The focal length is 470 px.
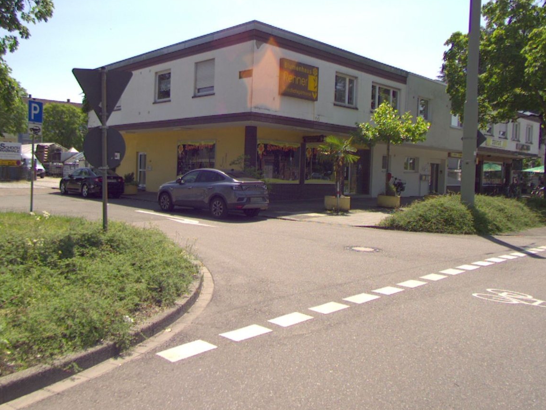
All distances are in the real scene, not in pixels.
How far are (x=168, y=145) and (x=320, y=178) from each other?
825 cm

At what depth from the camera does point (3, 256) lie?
16.3 ft

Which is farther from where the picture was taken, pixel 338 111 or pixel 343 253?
pixel 338 111

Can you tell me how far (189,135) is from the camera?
23840 millimetres

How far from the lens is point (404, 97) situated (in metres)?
26.6

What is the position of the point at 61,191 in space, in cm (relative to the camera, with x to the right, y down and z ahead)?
(-1100, -66, 2342)

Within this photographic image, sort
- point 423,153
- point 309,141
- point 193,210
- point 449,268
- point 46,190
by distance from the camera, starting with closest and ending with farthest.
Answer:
point 449,268 < point 193,210 < point 309,141 < point 46,190 < point 423,153

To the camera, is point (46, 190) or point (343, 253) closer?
point (343, 253)

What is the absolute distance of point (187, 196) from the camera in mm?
15982

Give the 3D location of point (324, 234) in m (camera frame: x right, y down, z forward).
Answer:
(1.24, 0.71, 12.13)

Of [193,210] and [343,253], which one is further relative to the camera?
[193,210]

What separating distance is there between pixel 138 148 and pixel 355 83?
12.7 meters

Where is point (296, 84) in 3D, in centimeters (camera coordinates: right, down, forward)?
(93, -475, 1954)

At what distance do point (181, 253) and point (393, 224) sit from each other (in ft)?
28.4

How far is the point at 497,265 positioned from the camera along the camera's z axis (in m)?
9.03

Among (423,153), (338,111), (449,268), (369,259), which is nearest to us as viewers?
(449,268)

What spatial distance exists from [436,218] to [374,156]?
14.0 meters

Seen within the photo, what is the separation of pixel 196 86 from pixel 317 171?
807cm

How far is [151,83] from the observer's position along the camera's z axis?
22.6 m

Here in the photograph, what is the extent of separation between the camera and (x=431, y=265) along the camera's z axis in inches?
340

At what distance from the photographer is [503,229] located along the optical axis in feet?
50.2

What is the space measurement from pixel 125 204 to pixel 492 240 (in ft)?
41.4

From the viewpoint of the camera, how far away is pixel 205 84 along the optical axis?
65.5 ft
